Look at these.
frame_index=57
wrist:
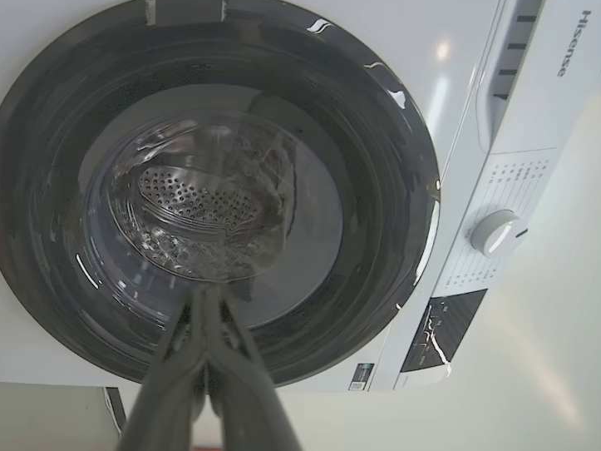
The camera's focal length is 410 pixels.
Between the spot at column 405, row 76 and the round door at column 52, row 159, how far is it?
approx. 0.35m
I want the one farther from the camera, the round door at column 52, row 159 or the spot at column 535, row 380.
the spot at column 535, row 380
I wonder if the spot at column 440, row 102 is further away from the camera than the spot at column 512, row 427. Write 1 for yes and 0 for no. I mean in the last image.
0
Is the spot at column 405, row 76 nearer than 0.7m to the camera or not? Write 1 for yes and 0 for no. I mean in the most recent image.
1
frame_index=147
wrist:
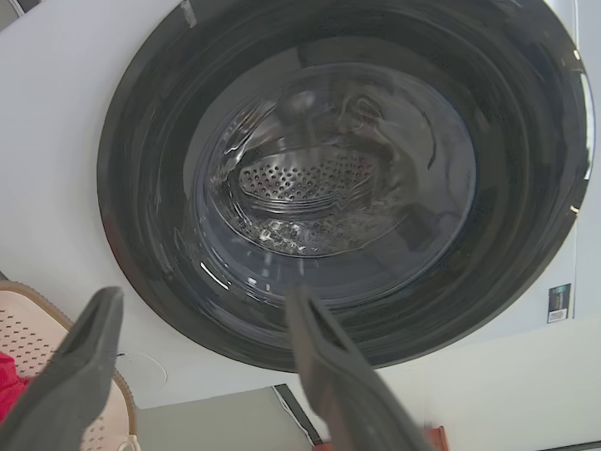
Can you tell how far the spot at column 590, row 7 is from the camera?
approx. 0.39m
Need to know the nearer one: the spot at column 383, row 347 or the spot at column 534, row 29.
the spot at column 534, row 29
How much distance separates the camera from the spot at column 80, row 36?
approx. 0.34m
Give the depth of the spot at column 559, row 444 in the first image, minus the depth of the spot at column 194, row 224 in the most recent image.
0.99m
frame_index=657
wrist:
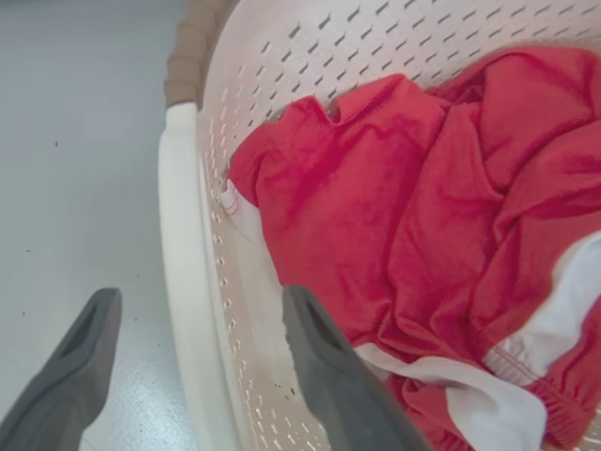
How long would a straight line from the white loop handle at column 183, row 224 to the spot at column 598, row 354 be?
approx. 0.19m
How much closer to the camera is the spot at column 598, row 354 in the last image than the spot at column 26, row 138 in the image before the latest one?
0.19m
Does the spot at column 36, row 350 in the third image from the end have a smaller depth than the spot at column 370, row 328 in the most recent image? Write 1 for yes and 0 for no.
0
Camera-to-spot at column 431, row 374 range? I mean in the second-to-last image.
approx. 1.57m
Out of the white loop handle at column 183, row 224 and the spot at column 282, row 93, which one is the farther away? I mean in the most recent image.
the spot at column 282, row 93
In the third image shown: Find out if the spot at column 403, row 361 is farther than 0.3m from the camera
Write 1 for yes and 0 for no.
0
